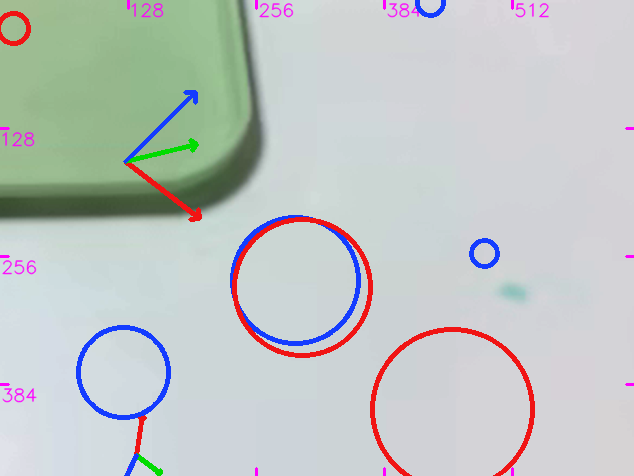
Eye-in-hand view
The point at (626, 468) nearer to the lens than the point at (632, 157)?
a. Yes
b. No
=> a.
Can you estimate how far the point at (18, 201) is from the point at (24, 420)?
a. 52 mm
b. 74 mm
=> b.
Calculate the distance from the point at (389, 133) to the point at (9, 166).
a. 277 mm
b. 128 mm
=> b.
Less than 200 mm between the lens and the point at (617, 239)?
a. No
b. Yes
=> a.
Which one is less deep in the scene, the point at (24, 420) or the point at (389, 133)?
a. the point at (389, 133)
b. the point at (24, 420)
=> b.
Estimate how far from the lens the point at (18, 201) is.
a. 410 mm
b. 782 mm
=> a.
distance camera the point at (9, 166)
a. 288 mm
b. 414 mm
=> b.
